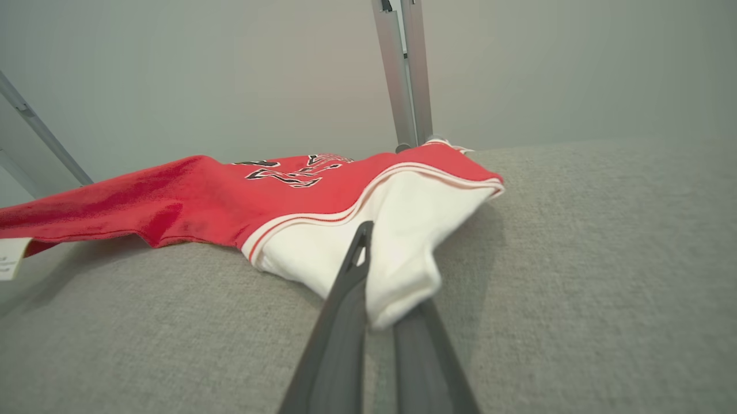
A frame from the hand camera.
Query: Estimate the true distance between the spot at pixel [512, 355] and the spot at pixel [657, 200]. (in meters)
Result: 0.131 meters.
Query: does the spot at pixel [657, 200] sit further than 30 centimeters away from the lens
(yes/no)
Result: No.
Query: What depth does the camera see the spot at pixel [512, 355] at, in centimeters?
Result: 10.4 centimeters.
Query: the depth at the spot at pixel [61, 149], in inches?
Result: 31.6 inches.
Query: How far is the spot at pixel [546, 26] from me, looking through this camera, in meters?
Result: 0.421 meters.
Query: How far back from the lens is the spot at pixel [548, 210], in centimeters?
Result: 16.2 centimeters.
